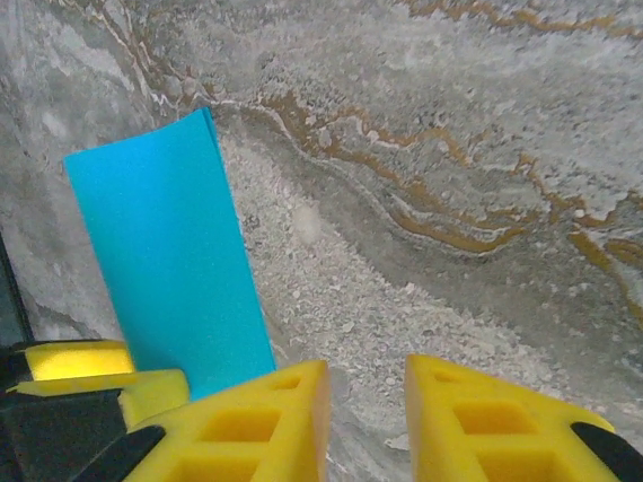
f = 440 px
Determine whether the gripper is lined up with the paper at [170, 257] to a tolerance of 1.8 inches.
No.
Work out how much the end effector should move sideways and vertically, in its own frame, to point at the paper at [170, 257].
It's 8.4 centimeters to the left and 2.8 centimeters down in the gripper's frame.
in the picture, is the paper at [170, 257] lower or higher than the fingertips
In the picture, the paper at [170, 257] appears higher than the fingertips.
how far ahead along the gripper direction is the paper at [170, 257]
9.6 centimeters from the fingertips.
